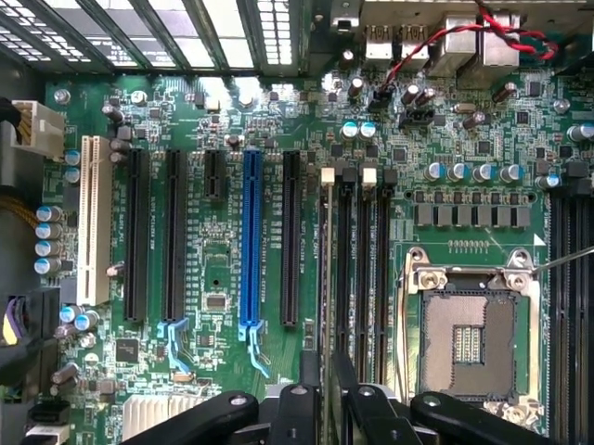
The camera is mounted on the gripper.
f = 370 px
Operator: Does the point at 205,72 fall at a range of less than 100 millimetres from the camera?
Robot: No.
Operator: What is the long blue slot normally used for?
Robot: It is used to plug an expansion card, such as a graphics card, into the computer.
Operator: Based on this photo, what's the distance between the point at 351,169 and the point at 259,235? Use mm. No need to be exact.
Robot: I get 58 millimetres.
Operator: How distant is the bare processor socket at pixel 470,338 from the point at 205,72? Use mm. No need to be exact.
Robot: I get 204 millimetres.
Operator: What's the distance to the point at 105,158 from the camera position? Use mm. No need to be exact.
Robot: It's about 189 millimetres away.
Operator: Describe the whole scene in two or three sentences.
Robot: The inside of a computer is seen from above, with a green motherboard filled with slots, capacitors and connectors. A square processor socket in a metal frame sits on the right, between groups of long memory slots. Black gripper fingers reach in from the bottom, and a short red and black cable is visible near the top.
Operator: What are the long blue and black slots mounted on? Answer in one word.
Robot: Motherboard
